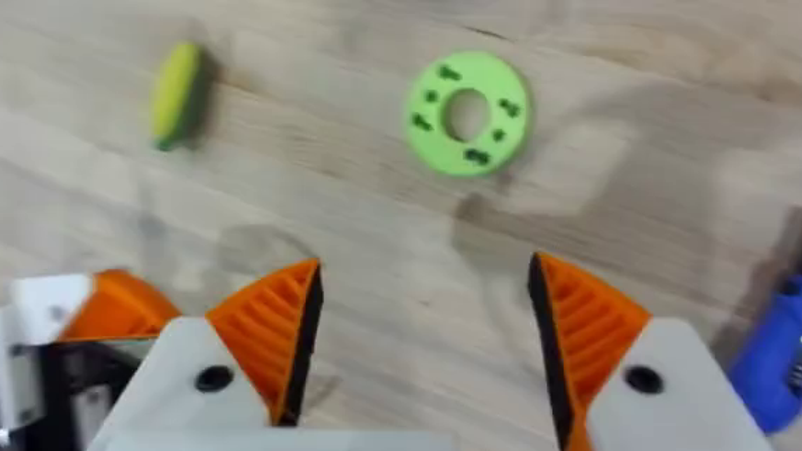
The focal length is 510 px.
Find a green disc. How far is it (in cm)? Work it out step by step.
Pixel: (473, 70)
Opposite edges: (405, 114), (529, 114)
Apparent span = 529 - 405 = 124 px
Actual span ≈ 8.8 cm
Depth = focal length × actual span / apparent span = 510 × 8.8 / 124 = 36.2 cm
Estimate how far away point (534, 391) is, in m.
0.41
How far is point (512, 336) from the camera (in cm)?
40.3
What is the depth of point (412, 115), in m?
0.38
